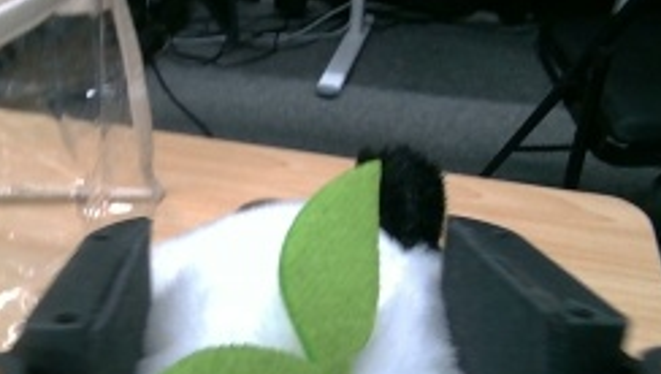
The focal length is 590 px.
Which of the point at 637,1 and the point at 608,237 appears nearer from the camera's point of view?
the point at 608,237

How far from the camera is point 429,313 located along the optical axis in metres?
0.099

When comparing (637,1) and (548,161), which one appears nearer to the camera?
(637,1)

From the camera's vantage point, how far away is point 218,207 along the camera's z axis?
0.415 m

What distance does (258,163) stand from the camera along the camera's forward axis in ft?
1.493

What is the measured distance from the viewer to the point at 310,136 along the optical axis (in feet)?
5.154

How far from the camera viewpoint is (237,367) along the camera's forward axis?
0.249 ft

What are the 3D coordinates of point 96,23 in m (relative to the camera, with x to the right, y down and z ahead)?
(-0.133, -0.094, 0.325)

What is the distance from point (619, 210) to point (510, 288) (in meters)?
0.392

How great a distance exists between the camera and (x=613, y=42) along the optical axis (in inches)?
35.29

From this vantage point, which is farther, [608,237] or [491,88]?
[491,88]

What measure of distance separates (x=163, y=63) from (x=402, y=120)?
2.555 feet

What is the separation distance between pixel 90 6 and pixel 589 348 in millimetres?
318

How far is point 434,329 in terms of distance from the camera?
0.319 feet

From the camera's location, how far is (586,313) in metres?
0.073

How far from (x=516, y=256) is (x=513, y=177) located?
140.1 cm

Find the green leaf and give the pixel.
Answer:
(312, 342)

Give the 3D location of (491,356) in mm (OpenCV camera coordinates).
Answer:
(22, 24, 85)
